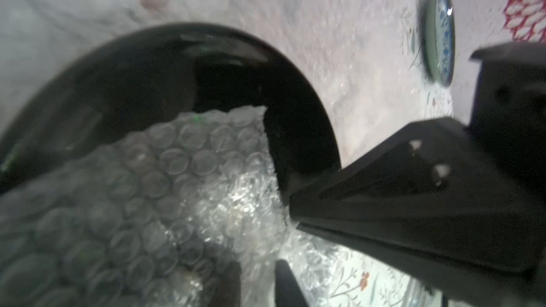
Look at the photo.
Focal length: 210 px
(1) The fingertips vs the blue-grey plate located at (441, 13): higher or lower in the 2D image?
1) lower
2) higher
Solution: 1) lower
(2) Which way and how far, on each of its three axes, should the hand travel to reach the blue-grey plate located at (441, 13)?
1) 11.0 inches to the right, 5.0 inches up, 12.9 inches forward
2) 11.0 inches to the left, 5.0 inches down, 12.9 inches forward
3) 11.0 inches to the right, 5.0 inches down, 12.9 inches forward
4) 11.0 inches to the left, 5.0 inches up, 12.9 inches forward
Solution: 1) 11.0 inches to the right, 5.0 inches up, 12.9 inches forward
